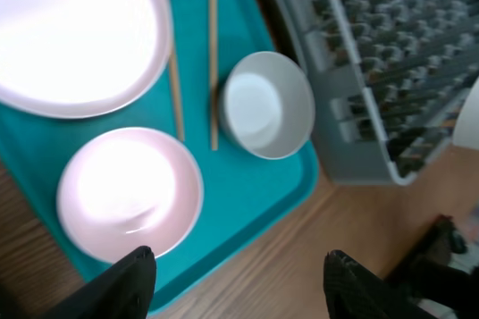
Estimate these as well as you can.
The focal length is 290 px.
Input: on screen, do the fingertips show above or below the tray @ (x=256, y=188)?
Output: below
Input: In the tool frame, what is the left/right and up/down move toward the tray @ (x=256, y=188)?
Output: 2.0 centimetres right, then 12.4 centimetres down
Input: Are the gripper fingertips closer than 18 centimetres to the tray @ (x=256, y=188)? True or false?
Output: false
